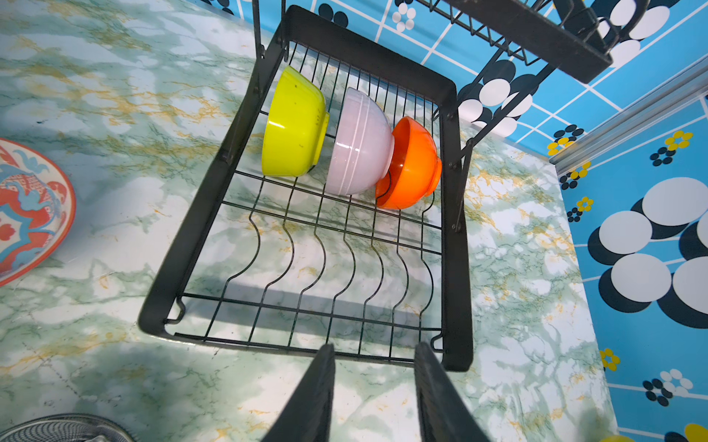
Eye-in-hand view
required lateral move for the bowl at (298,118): Left.
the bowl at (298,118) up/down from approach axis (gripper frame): 6 centimetres up.
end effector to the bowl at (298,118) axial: 19 centimetres.
